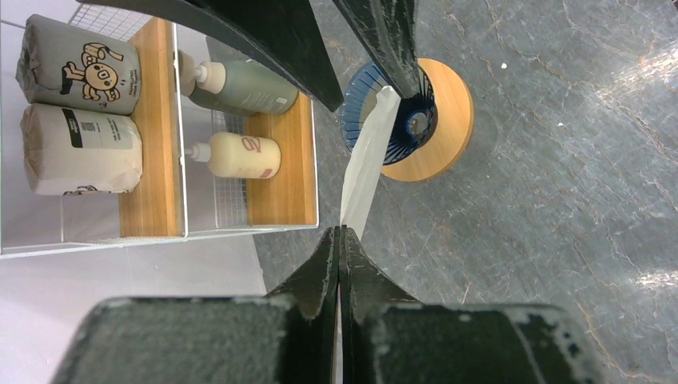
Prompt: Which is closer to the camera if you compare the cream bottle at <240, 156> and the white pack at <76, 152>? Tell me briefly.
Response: The white pack.

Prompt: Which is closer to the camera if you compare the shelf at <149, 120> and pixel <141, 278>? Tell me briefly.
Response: The shelf at <149, 120>.

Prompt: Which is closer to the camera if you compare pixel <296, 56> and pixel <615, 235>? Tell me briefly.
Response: Pixel <296, 56>.

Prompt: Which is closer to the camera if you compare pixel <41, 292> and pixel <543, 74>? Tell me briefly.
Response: Pixel <543, 74>.

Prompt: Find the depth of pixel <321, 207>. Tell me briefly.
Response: 61 cm or so.

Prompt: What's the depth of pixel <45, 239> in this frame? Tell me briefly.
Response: Approximately 48 cm.

